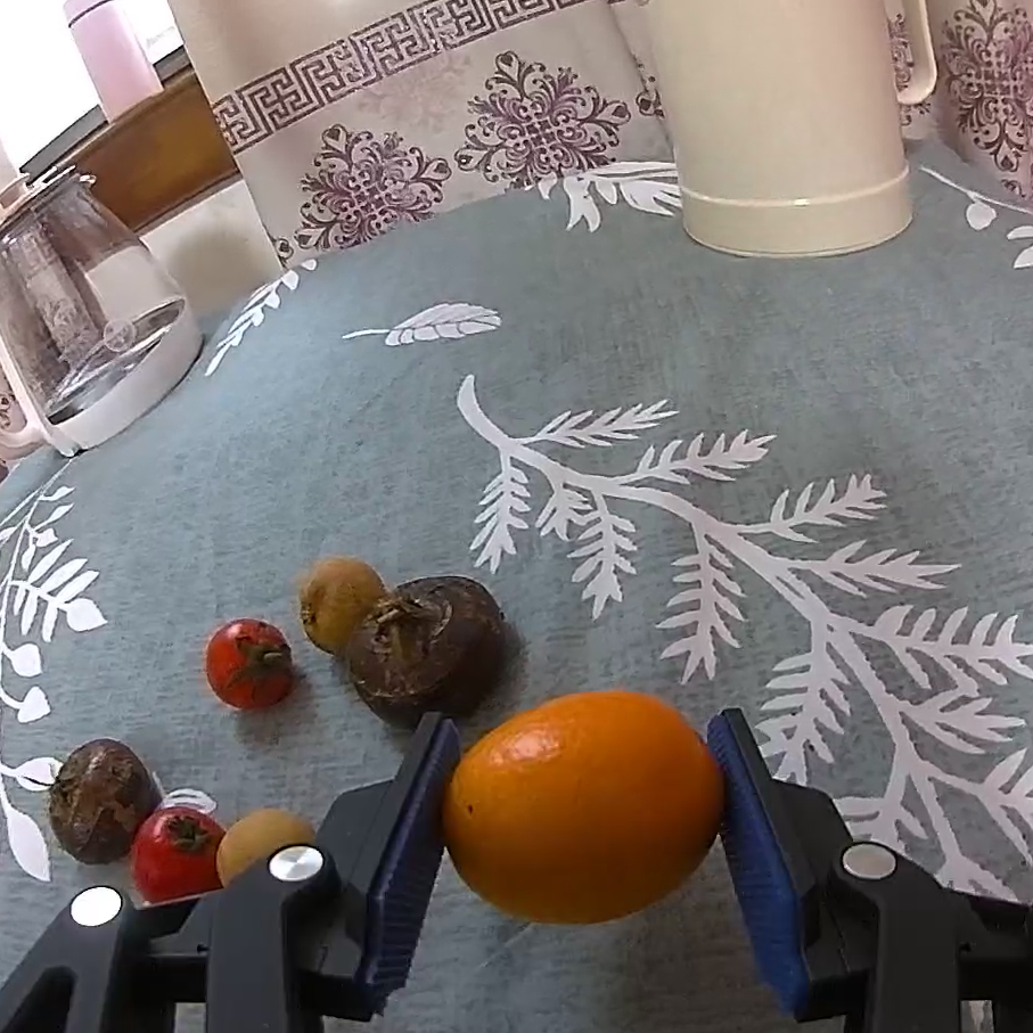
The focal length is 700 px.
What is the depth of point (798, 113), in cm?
25.4
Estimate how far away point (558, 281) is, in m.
0.332
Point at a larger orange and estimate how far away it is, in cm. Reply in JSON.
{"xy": [585, 808], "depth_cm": 9.3}
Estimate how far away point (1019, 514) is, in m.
0.161
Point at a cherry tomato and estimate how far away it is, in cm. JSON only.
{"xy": [249, 660], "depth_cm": 17.9}
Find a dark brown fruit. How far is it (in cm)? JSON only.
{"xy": [427, 649], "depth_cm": 16.0}
